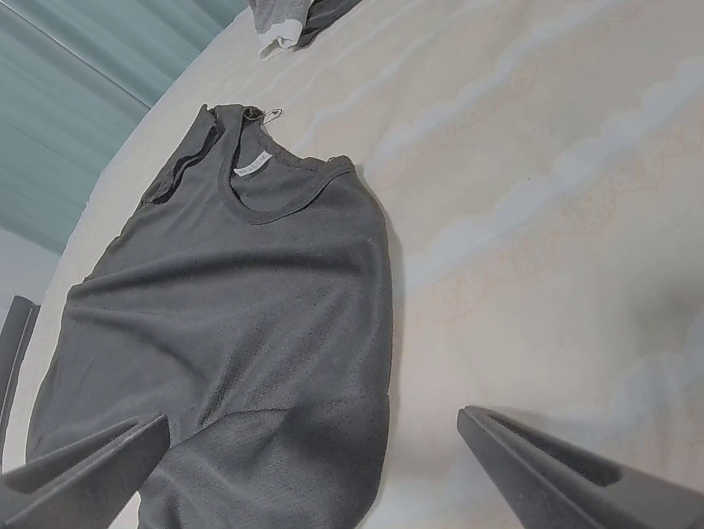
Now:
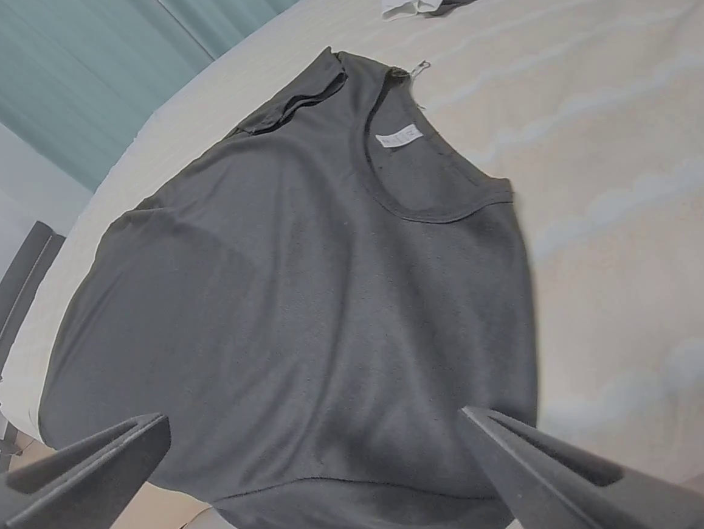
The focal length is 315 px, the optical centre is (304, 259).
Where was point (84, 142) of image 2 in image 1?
[45, 211]
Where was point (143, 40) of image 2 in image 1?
[79, 103]
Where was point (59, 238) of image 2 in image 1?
[37, 310]
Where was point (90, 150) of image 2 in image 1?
[53, 217]
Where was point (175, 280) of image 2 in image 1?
[101, 365]
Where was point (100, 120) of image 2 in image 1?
[56, 187]
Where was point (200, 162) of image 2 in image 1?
[118, 239]
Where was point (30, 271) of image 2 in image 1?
[18, 346]
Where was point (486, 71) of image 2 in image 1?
[323, 112]
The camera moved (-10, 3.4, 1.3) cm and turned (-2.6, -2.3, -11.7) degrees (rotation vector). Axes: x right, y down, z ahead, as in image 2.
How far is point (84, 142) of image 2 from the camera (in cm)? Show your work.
Match in image 1: (45, 211)
Lens distortion: too large to triangulate
Depth by eye ≈ 197.3 cm
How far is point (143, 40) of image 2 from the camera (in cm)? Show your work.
Match in image 1: (79, 103)
Lens distortion: too large to triangulate
Depth by eye ≈ 140.9 cm
